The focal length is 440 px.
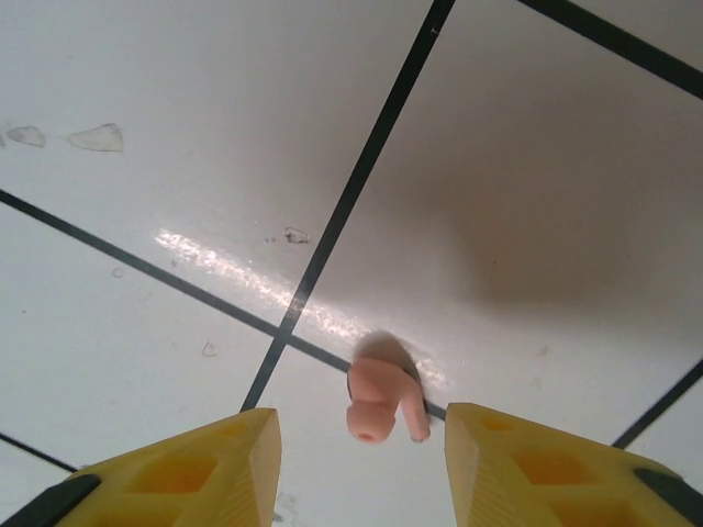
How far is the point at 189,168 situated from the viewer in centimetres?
11.1

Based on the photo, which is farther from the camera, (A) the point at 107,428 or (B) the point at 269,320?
(A) the point at 107,428

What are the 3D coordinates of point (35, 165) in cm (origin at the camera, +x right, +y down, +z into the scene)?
(-8.6, -2.8, 11.7)

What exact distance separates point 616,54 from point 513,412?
93 millimetres

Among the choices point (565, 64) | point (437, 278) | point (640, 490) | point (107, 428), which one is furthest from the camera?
point (107, 428)

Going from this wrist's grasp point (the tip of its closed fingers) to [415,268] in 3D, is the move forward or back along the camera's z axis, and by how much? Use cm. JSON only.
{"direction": "forward", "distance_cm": 1.9}

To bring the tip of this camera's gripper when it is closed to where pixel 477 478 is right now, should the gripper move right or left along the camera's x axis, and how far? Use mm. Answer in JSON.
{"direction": "right", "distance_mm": 18}

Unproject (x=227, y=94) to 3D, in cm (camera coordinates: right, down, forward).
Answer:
(-2.9, -4.1, 10.2)

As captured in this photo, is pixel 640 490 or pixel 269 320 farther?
pixel 269 320

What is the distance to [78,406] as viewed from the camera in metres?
0.152

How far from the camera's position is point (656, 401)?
0.379 ft

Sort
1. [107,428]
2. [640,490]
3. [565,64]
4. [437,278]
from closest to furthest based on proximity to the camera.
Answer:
[640,490], [565,64], [437,278], [107,428]

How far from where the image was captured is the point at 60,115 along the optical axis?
0.363ft

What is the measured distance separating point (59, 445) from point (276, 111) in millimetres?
151

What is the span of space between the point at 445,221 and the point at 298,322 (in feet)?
0.163

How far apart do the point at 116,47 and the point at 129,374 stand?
98mm

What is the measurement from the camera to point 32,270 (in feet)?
0.432

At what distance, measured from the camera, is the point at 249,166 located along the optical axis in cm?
10.8

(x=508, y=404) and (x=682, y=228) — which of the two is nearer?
(x=682, y=228)

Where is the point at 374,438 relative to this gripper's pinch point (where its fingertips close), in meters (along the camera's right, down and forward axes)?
(0.004, 0.009, 0.018)

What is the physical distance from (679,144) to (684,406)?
0.231 feet

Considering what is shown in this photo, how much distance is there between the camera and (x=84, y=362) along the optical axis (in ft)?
0.470

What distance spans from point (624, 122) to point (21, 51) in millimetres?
142

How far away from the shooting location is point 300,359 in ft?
0.422

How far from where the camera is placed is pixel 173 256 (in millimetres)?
122

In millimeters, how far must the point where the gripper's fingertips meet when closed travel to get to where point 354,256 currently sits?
42

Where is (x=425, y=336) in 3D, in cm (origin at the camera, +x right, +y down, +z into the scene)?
(2.0, 1.9, 11.9)
